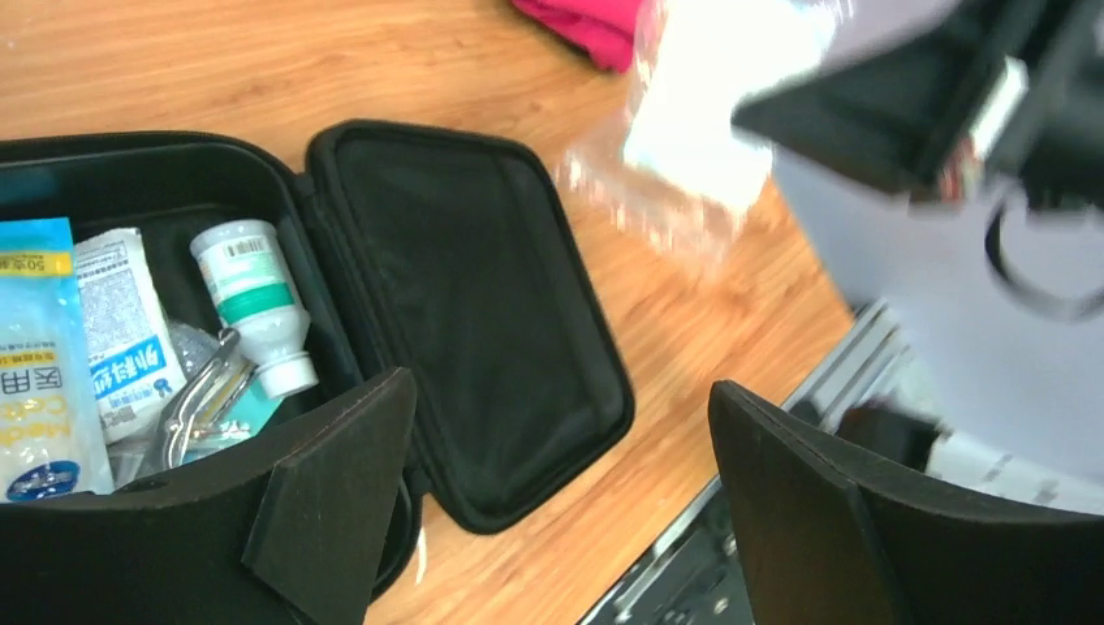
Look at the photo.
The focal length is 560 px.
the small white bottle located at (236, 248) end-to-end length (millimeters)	101
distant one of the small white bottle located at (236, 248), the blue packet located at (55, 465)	small white bottle
